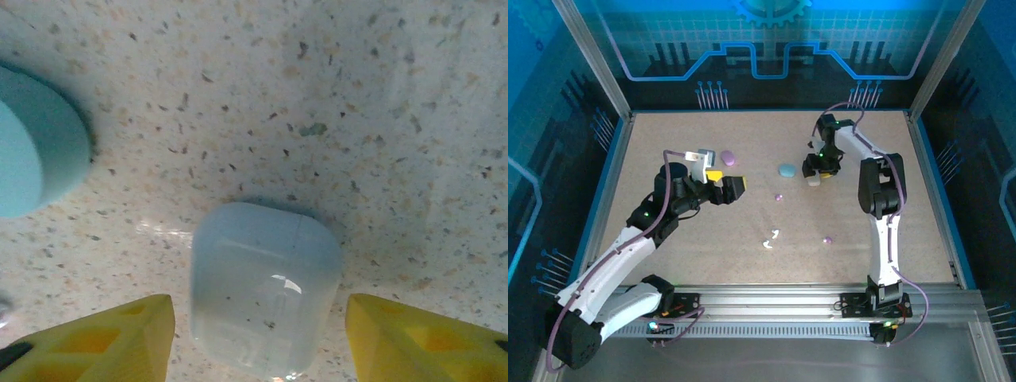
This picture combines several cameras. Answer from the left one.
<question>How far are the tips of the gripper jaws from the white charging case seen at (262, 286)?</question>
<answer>1 centimetre</answer>
